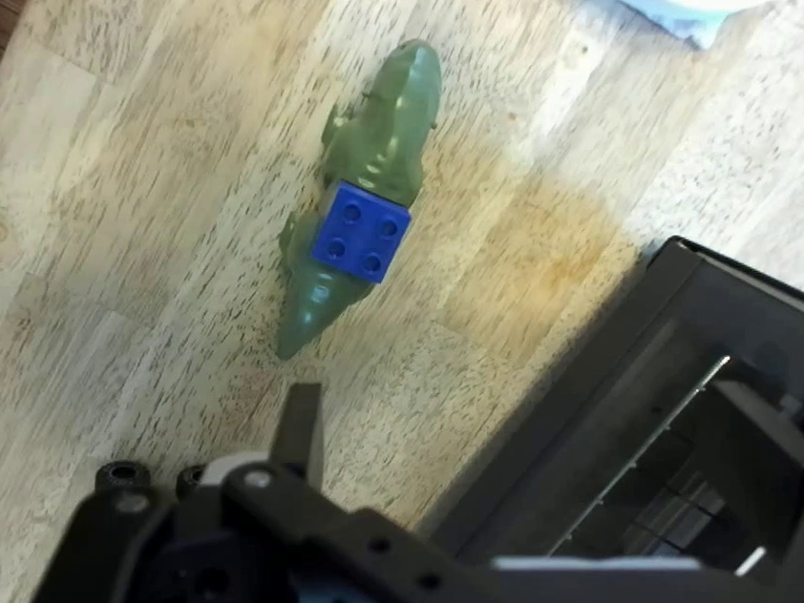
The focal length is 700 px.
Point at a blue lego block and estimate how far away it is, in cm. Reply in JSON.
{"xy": [363, 228], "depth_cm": 29.1}
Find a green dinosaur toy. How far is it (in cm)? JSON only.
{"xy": [375, 135], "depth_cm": 29.7}
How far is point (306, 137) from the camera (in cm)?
33.9
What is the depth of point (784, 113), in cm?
37.8
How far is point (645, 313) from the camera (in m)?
0.362
